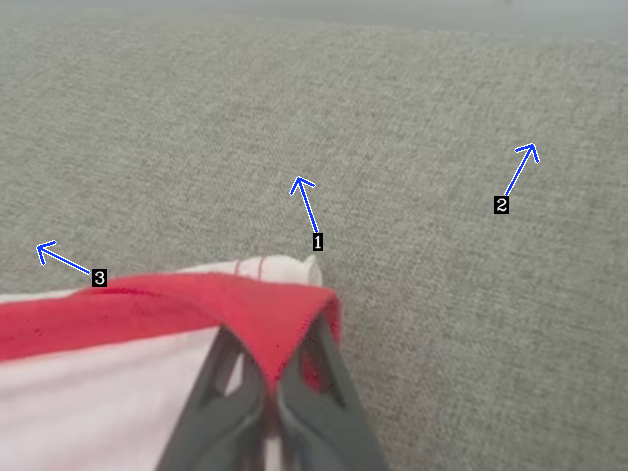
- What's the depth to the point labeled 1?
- 6.4 inches or so.
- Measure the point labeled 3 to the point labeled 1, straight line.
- About 2.9 inches, straight-line.
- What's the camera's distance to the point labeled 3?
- Estimated at 6.7 inches.
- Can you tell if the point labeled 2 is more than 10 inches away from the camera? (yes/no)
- No.
